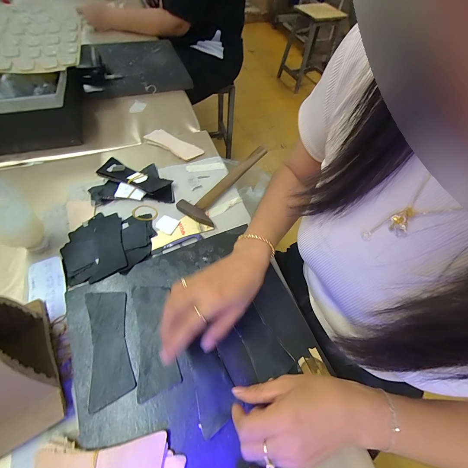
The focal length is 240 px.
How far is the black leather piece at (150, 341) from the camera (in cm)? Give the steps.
Edges: (155, 286), (160, 393)
Physical span ≈ 14.5 cm
Span in the image = √((160 - 155)² + (393 - 286)²) = 107 px
Distance = focal length × physical span / span in the image = 240 × 14.5 / 107 = 32.5 cm
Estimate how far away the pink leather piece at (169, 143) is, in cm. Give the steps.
Edges: (149, 133), (197, 157)
Physical span ≈ 12.7 cm
Span in the image = √((197 - 149)² + (157 - 133)²) = 54 px
Distance = focal length × physical span / span in the image = 240 × 12.7 / 54 = 56.4 cm
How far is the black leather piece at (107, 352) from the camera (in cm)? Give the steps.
Edges: (108, 291), (112, 403)
Physical span ≈ 14.8 cm
Span in the image = √((112 - 108)² + (403 - 291)²) = 112 px
Distance = focal length × physical span / span in the image = 240 × 14.8 / 112 = 31.7 cm
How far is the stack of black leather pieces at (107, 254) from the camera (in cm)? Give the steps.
Edges: (59, 251), (151, 251)
Physical span ≈ 15.7 cm
Span in the image = 151 - 59 = 92 px
Distance = focal length × physical span / span in the image = 240 × 15.7 / 92 = 41.0 cm
